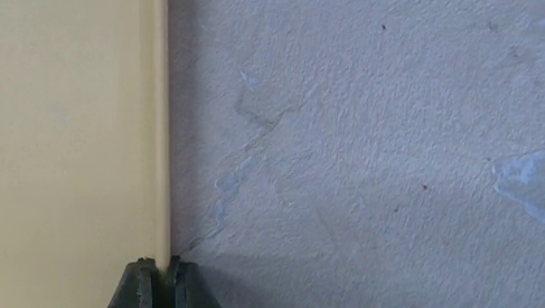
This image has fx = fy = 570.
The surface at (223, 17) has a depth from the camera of 14.5 cm.
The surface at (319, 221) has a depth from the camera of 14.9 cm.
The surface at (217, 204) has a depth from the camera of 14.9 cm.
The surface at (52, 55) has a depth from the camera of 14.5 cm.
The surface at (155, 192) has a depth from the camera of 14.8 cm.
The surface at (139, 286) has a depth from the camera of 11.2 cm.
